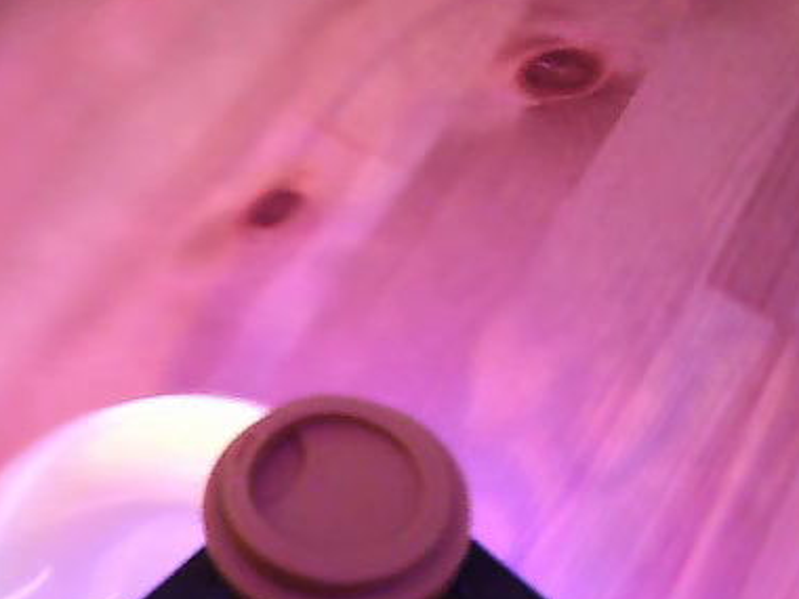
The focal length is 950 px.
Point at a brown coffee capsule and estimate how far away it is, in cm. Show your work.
Location: (335, 513)
Edges: (202, 511), (467, 511)
Size in pixels = 467 − 202 = 265 px
Real size ≈ 2.7 cm
Depth = focal length × real size ÷ size in pixels = 950 × 2.7 ÷ 265 = 9.7 cm
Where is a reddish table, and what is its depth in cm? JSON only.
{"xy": [627, 240], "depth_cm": 29.1}
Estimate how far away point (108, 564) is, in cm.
23.5
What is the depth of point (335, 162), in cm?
29.7
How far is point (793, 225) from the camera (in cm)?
29.5
